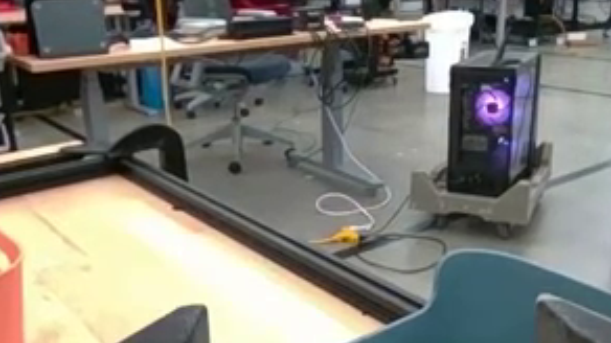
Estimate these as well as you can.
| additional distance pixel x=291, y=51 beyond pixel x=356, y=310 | 2.53 metres |
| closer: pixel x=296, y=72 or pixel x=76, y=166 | pixel x=76, y=166 |
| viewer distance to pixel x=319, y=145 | 3.96 metres |
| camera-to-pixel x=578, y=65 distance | 5.86 metres |
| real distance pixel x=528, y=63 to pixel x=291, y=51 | 1.00 metres |
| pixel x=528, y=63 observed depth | 2.70 metres |
